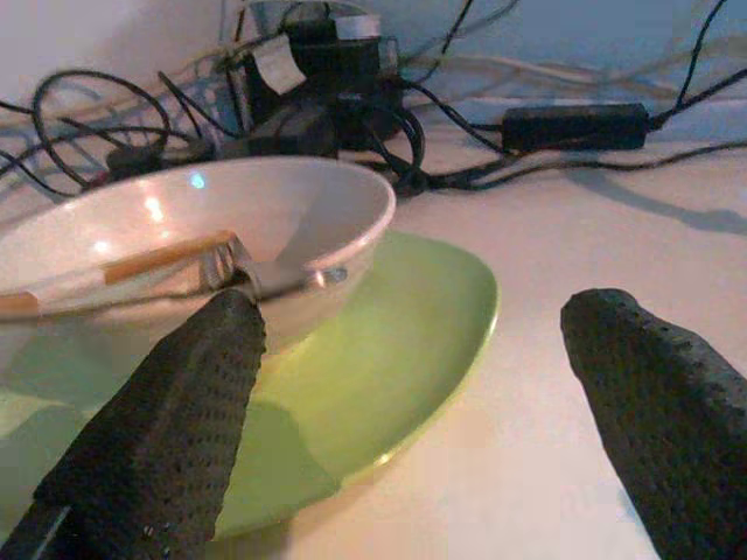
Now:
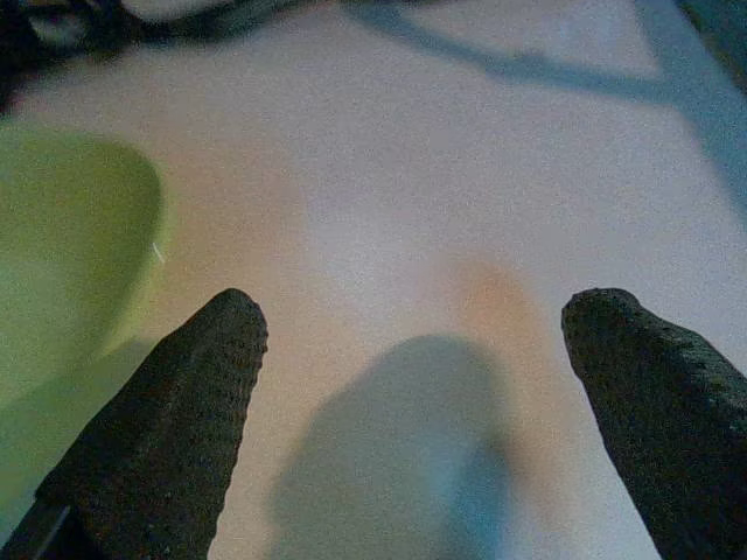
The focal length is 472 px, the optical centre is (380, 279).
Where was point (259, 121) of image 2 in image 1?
[512, 240]
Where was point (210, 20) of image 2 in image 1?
[472, 177]
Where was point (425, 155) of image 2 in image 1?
[636, 270]
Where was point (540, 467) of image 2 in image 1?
hidden
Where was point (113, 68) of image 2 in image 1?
[409, 202]
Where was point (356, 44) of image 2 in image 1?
[575, 197]
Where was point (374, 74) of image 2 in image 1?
[591, 217]
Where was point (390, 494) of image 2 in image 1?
hidden
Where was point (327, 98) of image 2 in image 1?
[558, 230]
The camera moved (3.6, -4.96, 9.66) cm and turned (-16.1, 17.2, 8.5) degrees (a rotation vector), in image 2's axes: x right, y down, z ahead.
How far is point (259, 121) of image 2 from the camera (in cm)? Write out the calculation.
Match in image 1: (512, 240)
Lens distortion: small
Corrected for the turn = (512, 240) rotated by (16.1, -17.2, -8.5) degrees = (353, 93)
Parallax in x = 353 - 259 = 94 px
Pixels from centre = 353 - 380 = -27 px
Depth = (focal length × move right - pixels from centre × move ahead) / parallax = (472 × 3.6 - (-27) × 9.66) / 94 = (1699.2 - (-260.82)) / 94 = 1960.02 / 94 = 20.9 cm
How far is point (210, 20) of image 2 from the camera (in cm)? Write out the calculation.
Match in image 1: (472, 177)
Lens distortion: small
Corrected for the turn = (472, 177) rotated by (16.1, -17.2, -8.5) degrees = (302, 23)
Parallax in x = 302 - 210 = 92 px
Pixels from centre = 302 - 380 = -78 px
Depth = (focal length × move right - pixels from centre × move ahead) / parallax = (472 × 3.6 - (-78) × 9.66) / 92 = (1699.2 - (-753.48)) / 92 = 2452.68 / 92 = 26.7 cm
